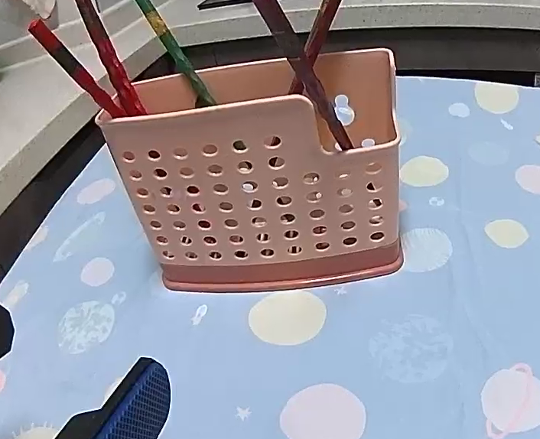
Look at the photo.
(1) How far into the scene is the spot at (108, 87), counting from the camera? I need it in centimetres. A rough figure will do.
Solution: 66 cm
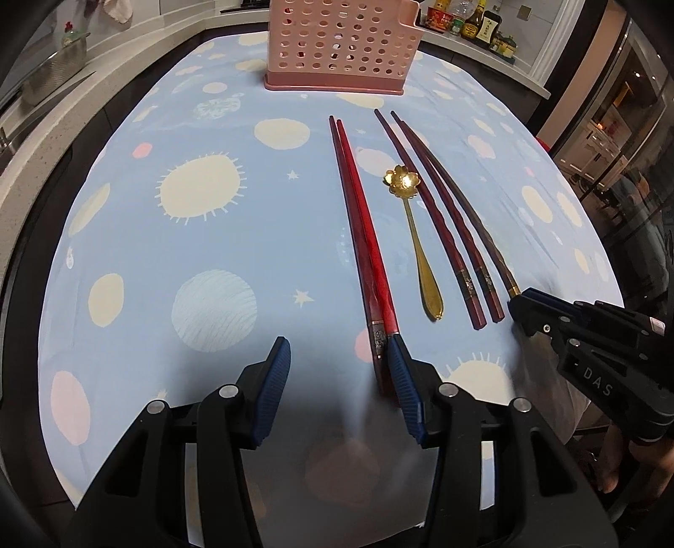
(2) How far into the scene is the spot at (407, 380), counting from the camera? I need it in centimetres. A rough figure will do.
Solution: 9 cm
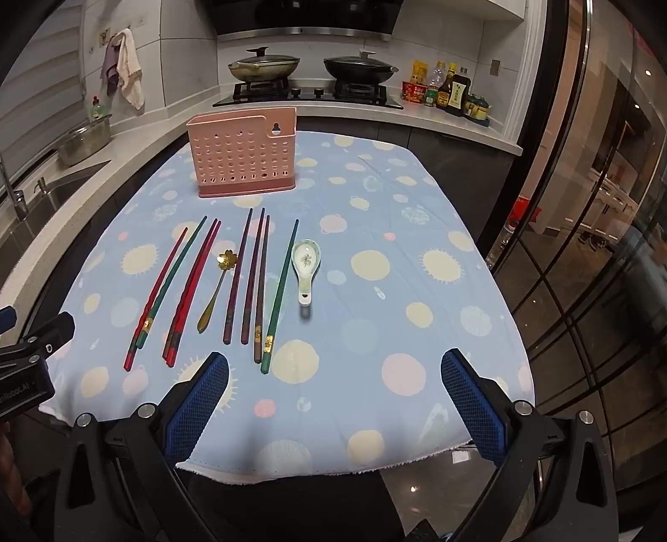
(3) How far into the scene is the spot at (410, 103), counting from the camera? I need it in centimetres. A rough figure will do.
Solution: 106 cm
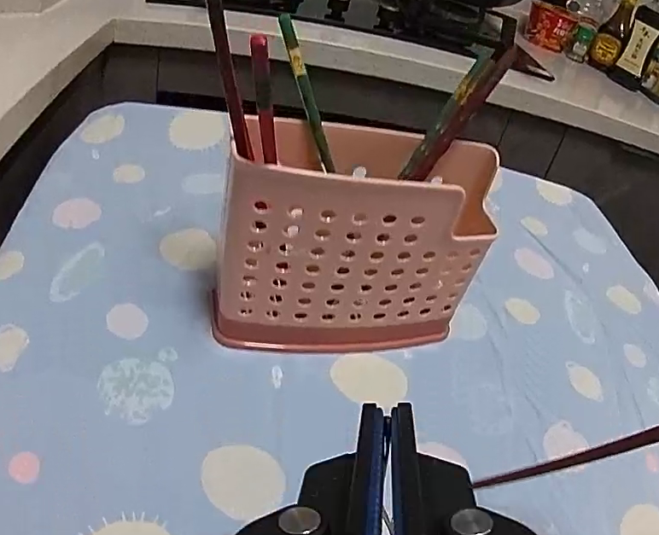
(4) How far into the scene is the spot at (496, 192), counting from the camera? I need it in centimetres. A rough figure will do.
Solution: 60 cm
